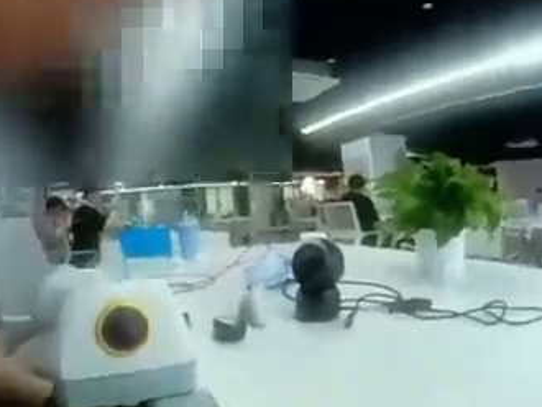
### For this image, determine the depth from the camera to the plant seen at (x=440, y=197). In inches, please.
About 30.4 inches.

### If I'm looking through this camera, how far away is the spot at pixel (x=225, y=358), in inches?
About 17.2 inches.

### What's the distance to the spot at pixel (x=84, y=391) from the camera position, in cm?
About 14.1 centimetres.

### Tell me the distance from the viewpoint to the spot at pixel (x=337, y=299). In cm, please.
About 60.2 centimetres.

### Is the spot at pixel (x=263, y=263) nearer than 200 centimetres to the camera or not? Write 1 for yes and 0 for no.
1

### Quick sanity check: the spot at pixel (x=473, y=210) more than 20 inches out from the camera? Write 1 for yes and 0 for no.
1

